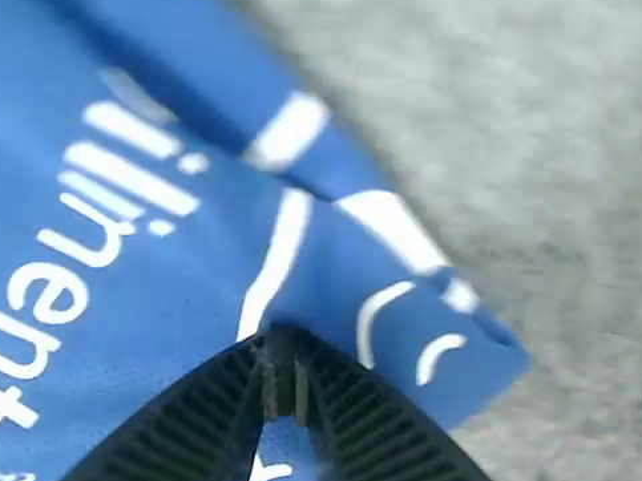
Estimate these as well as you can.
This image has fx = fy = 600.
(1) How much farther than the point at [205, 55] is the point at [293, 476] from the camera? A rough figure will do.
Solution: About 3 centimeters.
(2) Find the depth of the point at [116, 124]. A rough figure will do.
Solution: About 10 centimeters.
(3) Along the viewing direction, how far away is the point at [564, 132]? A rough figure will do.
Solution: About 11 centimeters.
(4) Compare the point at [536, 465] with the point at [537, 141]: which one is closer to the camera?
Solution: The point at [537, 141].
(5) Check whether the distance from the camera to the point at [548, 85] is below 6.5 centimeters. Answer yes or no.
Solution: No.
